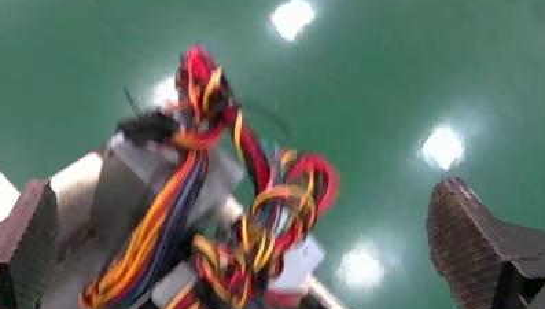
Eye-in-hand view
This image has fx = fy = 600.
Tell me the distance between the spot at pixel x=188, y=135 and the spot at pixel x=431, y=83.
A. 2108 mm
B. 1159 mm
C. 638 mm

A

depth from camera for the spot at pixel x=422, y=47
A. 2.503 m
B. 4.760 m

A

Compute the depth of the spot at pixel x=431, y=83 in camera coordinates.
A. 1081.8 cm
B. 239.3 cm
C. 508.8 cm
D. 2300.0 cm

B

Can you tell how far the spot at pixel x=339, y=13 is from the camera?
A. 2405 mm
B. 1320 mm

A

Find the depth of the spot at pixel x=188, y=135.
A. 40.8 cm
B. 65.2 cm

A

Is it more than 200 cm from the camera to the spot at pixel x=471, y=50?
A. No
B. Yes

B

